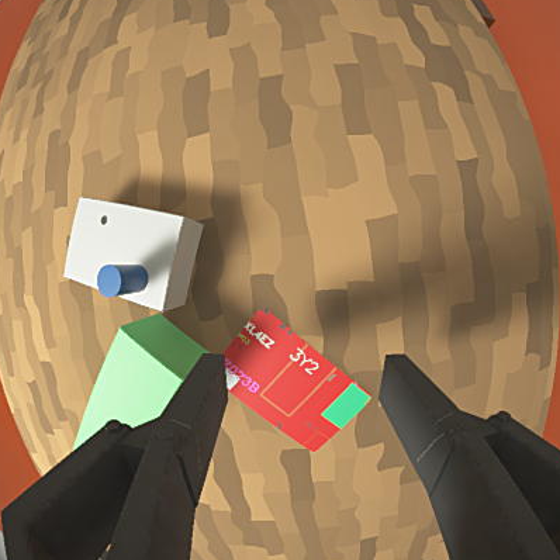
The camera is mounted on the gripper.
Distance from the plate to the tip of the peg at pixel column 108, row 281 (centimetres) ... 2.4 centimeters
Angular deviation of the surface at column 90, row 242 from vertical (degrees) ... 90°
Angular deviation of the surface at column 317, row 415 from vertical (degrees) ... 90°
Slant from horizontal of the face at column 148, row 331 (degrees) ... 90°
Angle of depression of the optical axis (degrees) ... 85°
